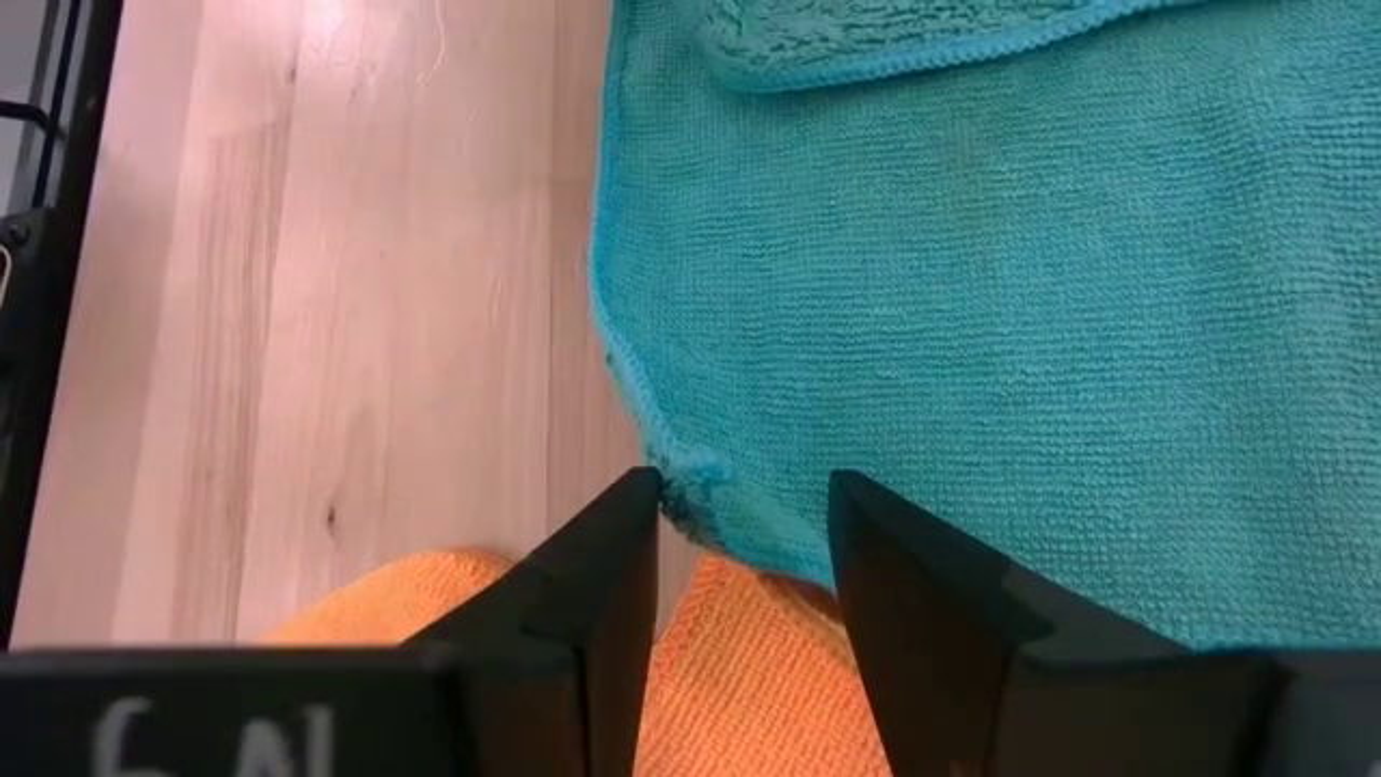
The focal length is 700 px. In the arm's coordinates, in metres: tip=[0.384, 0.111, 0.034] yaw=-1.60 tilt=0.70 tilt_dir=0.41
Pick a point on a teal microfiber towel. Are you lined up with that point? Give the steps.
Teal microfiber towel: at (985, 273)
Going straight down, the gripper lands at: (798, 525)
Offset right in the picture ≈ 0.041 m
Offset up in the picture ≈ 0.050 m
Picture right, in the arm's axes = (cos(yaw), sin(yaw)) = (cos(-1.60), sin(-1.60)) = (-0.029, -1.000)
Picture up, in the arm's axes = (-sin(yaw), cos(yaw)) = (1.000, -0.029)
Move = offset right × picture right + offset up × picture up = 0.041 × (-0.029, -1.000) + 0.050 × (1.000, -0.029) = (0.049, -0.042) m
Goal = tip + move = (0.384, 0.111) + (0.049, -0.042) = (0.433, 0.069) m
Length of the move = √(0.049² + (-0.042)²) = 0.065 m
Lined up (within 0.02 m)? 0.065 ≥ 0.02, so no
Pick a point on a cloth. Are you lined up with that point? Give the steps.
Cloth: at (756, 709)
Going straight down, the gripper lands at: (798, 525)
Offset right in the picture ≈ -0.009 m
Offset up in the picture ≈ -0.035 m
Picture right, in the arm's axes = (cos(yaw), sin(yaw)) = (cos(-1.60), sin(-1.60)) = (-0.029, -1.000)
Picture up, in the arm's axes = (-sin(yaw), cos(yaw)) = (1.000, -0.029)
Move = offset right × picture right + offset up × picture up = -0.009 × (-0.029, -1.000) + (-0.035) × (1.000, -0.029) = (-0.035, 0.010) m
Goal = tip + move = (0.384, 0.111) + (-0.035, 0.010) = (0.349, 0.121) m
Length of the move = √((-0.035)² + 0.010²) = 0.036 m
Lined up (within 0.02 m)? 0.036 ≥ 0.02, so no
